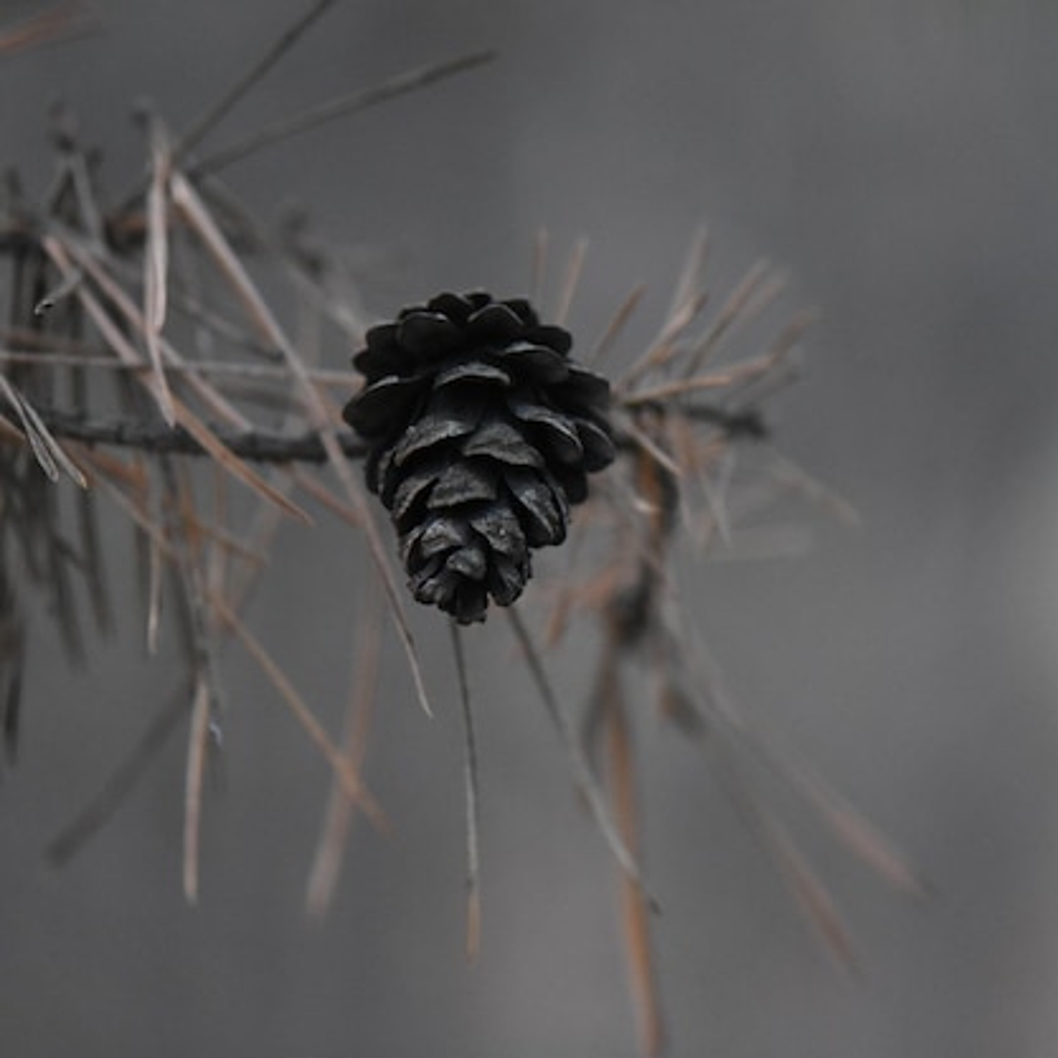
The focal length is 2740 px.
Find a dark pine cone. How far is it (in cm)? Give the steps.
Position in the image: (475, 442)
Opposite edges: (473, 295), (480, 620)
Apparent size = sqrt((480 - 473)**2 + (620 - 295)**2) = 325 px
Actual size ~ 3.8 cm
Distance = focal length * actual size / apparent size = 2740 * 3.8 / 325 = 32.0 cm
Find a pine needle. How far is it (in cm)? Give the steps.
Position in the image: (310, 407)
Opposite edges: (178, 173), (432, 711)
Apparent size = sqrt((432 - 178)**2 + (711 - 173)**2) = 595 px
Actual size ~ 8.2 cm
Distance = focal length * actual size / apparent size = 2740 * 8.2 / 595 = 37.8 cm
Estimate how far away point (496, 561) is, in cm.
30.8
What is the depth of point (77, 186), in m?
0.391
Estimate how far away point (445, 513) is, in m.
0.308
